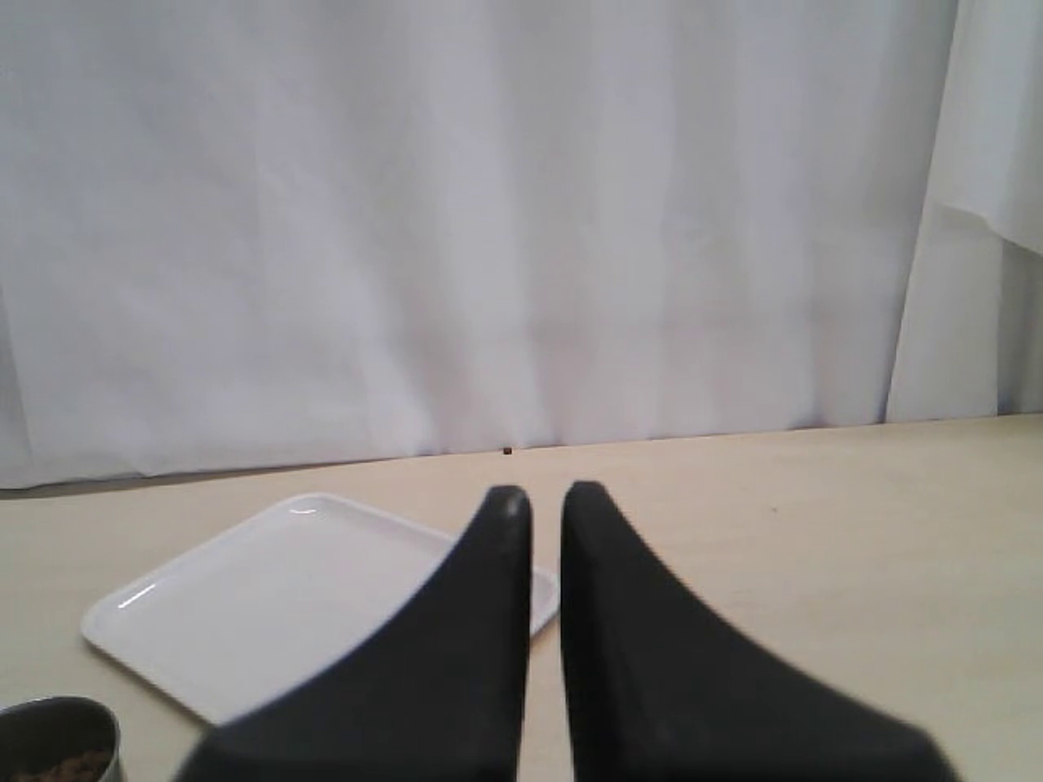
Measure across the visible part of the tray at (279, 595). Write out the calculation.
True span ≈ 19.3 cm
Opposite edges: (140, 674), (414, 523)
Span in pixels = √((414 - 140)² + (674 - 523)²) = 313 px
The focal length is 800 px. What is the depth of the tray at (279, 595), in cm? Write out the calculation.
Distance from the camera = focal length × true span / span in pixels = 800 × 19.3 / 313 = 49.3 cm
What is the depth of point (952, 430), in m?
0.71
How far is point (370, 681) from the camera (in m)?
0.07
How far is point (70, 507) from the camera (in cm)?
63.7
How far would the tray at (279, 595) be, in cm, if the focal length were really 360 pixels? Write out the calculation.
Distance from the camera = focal length × true span / span in pixels = 360 × 19.3 / 313 = 22.2 cm
